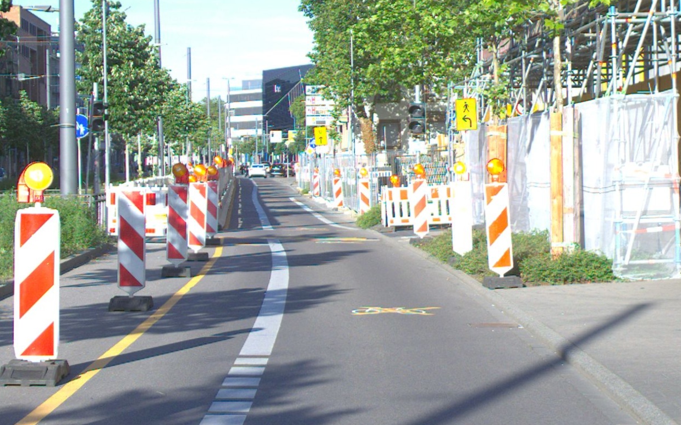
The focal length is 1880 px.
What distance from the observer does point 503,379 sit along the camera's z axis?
13.4 m

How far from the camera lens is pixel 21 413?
11326mm

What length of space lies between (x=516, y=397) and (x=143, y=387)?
2.52 metres

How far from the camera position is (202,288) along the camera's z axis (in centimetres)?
2266

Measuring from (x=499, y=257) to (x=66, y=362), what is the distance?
13.2 metres

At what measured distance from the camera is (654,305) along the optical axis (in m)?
18.7

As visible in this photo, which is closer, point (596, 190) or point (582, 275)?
point (582, 275)

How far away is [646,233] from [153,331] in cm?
806

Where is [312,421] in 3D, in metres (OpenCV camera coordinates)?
(-0.17, 1.23, 11.18)

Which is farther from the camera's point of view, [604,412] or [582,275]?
[582,275]

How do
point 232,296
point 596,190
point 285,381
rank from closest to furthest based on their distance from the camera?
point 285,381 < point 232,296 < point 596,190

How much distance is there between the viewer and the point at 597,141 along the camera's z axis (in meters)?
25.4

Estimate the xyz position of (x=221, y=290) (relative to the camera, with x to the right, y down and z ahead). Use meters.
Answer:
(-1.42, 0.92, 22.61)

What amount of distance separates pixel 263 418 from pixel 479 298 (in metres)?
10.4

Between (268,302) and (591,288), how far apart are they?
3.87 meters

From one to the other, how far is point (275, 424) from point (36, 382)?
268cm

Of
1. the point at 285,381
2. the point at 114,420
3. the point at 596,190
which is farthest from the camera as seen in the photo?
the point at 596,190

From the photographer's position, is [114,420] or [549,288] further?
[549,288]

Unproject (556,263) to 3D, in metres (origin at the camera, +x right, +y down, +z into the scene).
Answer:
(2.68, 0.62, 23.35)

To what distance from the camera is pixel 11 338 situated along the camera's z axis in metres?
16.1

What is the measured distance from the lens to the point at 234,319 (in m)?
18.3

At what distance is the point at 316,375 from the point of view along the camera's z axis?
44.5ft

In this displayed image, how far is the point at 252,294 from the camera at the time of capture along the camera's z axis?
2184 cm
